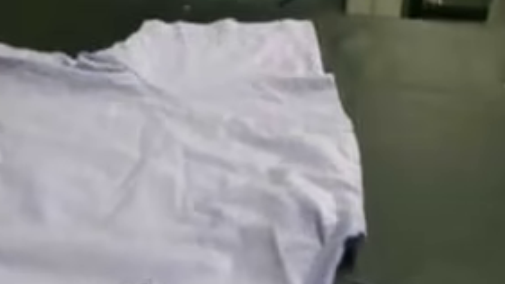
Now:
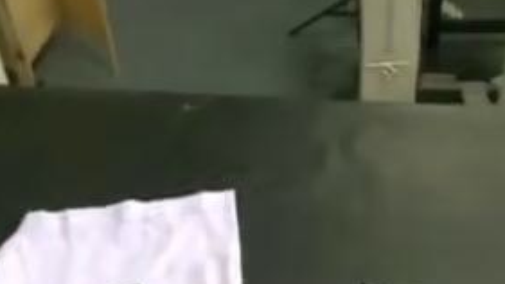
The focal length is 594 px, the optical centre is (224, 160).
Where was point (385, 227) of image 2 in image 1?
[365, 102]
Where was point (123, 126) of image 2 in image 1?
[126, 17]
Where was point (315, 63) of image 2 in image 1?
hidden
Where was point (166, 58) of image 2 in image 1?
hidden
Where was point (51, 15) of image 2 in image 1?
out of view
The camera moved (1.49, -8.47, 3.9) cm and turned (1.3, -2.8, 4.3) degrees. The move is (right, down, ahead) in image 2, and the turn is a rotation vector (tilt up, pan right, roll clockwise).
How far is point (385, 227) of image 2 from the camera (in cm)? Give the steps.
In image 1: (365, 102)
Lens distortion: small
With the camera's turn undone = (365, 102) rotated by (-1.3, 2.8, -4.3) degrees = (391, 103)
Disparity in y = 103 - 227 = -124 px
Pixels from centre = 103 - 160 = -57 px
Depth = (focal length * move down - pixels from centre * move ahead) / disparity = (594 * (-8.47) - (-57) * 3.9) / (-124) = (-5031.18 - (-222.3)) / (-124) = -4808.88 / (-124) = 38.8 cm
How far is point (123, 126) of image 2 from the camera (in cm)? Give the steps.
In image 1: (126, 17)
Lens distortion: small
With the camera's turn undone = (126, 17) rotated by (-1.3, 2.8, -4.3) degrees = (146, 39)
Disparity in y = 39 - 126 = -87 px
Pixels from centre = 39 - 160 = -121 px
Depth = (focal length * move down - pixels from centre * move ahead) / disparity = (594 * (-8.47) - (-121) * 3.9) / (-87) = (-5031.18 - (-471.9)) / (-87) = -4559.28 / (-87) = 52.4 cm
